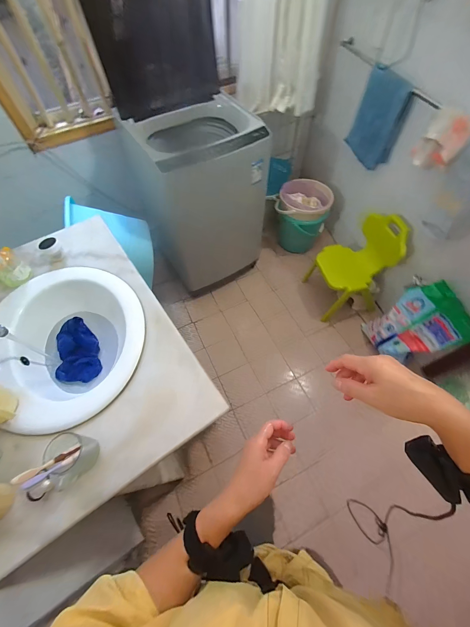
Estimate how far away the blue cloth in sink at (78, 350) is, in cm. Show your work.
Edge pixels: (78, 316), (78, 384)
Actual size ≈ 20.9 cm
Size in pixels = 384 − 316 = 68 px
Focal length ≈ 250 px
Depth = focal length × actual size / size in pixels = 250 × 20.9 / 68 = 76.8 cm
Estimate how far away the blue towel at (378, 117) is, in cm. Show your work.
Edge pixels: (396, 73), (362, 164)
Actual size ≈ 50.5 cm
Size in pixels = √((396 − 362)² + (164 − 73)²) = 97 px
Depth = focal length × actual size / size in pixels = 250 × 50.5 / 97 = 130.2 cm
